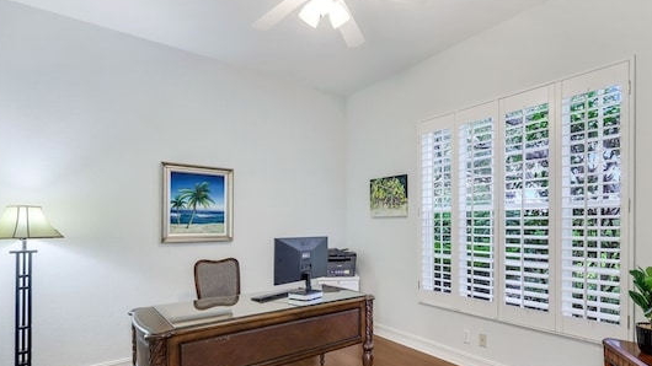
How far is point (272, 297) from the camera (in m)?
2.703
